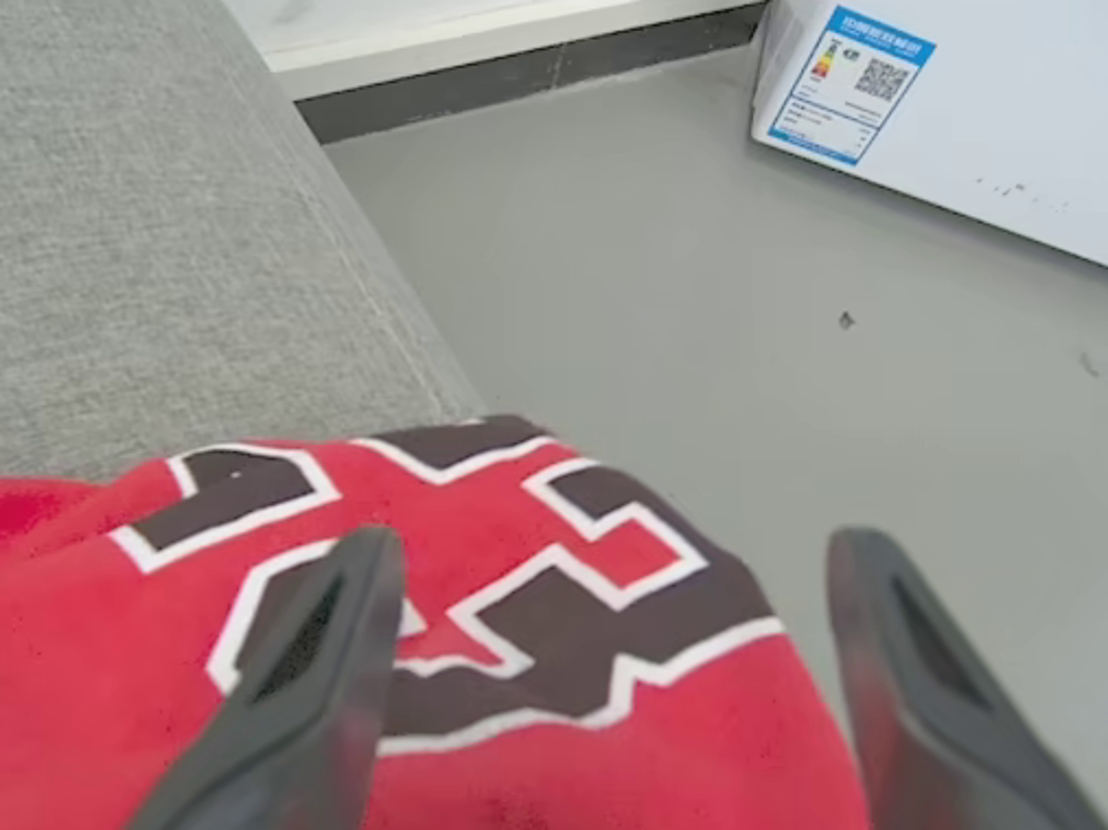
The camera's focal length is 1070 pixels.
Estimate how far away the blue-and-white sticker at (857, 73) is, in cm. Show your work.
Actual size ≈ 12.3 cm
Edges: (809, 157), (886, 25)
Apparent size = √((886 − 809)² + (157 − 25)²) = 153 px
Depth = focal length × actual size ÷ apparent size = 1070 × 12.3 ÷ 153 = 86.0 cm
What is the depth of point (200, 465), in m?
0.164
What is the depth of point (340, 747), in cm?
8.5
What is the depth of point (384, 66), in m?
0.668
